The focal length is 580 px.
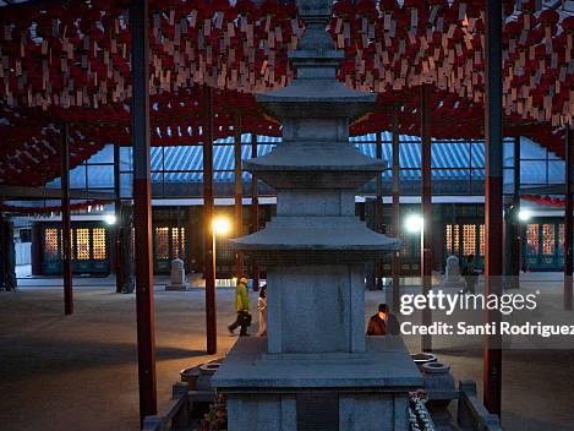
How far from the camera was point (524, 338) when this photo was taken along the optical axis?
1563 centimetres

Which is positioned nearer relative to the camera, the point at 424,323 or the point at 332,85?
the point at 332,85

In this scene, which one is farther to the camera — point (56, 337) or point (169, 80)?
point (56, 337)

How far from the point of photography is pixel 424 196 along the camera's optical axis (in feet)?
45.3

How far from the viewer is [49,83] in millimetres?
11895

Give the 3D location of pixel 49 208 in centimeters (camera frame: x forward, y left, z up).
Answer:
(2808, 1112, 30)

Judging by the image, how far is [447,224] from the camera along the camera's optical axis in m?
30.3

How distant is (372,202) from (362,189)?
861mm

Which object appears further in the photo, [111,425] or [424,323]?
[424,323]

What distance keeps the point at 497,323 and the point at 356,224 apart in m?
3.60

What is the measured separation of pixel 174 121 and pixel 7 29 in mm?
9774

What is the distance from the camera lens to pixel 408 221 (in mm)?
29338

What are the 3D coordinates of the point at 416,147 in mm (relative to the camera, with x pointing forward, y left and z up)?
(28967, -6488, 3392)

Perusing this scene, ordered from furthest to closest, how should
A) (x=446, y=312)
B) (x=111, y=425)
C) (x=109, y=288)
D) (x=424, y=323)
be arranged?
(x=109, y=288) > (x=446, y=312) > (x=424, y=323) > (x=111, y=425)

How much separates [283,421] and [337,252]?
79.3 inches

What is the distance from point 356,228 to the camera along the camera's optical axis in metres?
6.97

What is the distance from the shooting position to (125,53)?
36.6 ft

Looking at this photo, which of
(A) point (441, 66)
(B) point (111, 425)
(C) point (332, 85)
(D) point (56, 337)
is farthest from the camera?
(D) point (56, 337)

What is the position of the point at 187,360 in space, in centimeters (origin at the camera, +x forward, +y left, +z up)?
(1356, 228, -335)

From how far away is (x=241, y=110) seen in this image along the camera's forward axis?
1869cm

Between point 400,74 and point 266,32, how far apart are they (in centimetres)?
339

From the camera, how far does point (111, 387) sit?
11.7m

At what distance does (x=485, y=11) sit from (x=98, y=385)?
32.6 ft
